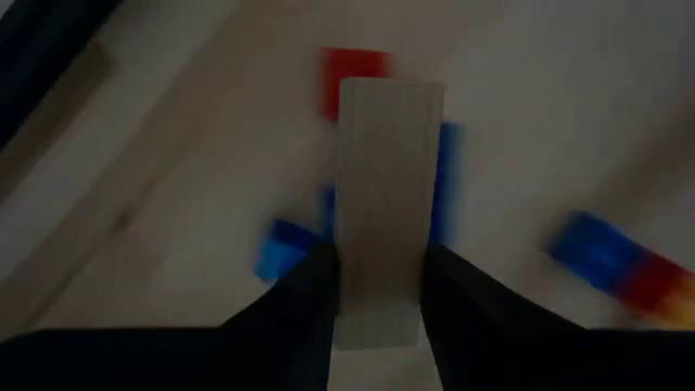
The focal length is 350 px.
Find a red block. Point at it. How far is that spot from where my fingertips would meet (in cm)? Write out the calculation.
Where the fingertips would meet: at (382, 260), depth ~ 11.0 cm
Red block: at (655, 276), depth ~ 19.3 cm
Ahead = object depth - fingertip depth = 19.3 - 11.0 = 8.3 cm
Right of the fingertips ~ 15.9 cm
Down from the fingertips ~ 2.4 cm
Straight-line distance = sqrt(ahead**2 + right**2 + down**2) = sqrt(8.3**2 + 15.9**2 + 2.4**2) = 18.1 cm
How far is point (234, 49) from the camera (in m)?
0.175
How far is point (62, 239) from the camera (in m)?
0.189
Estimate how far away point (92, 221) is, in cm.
18.8
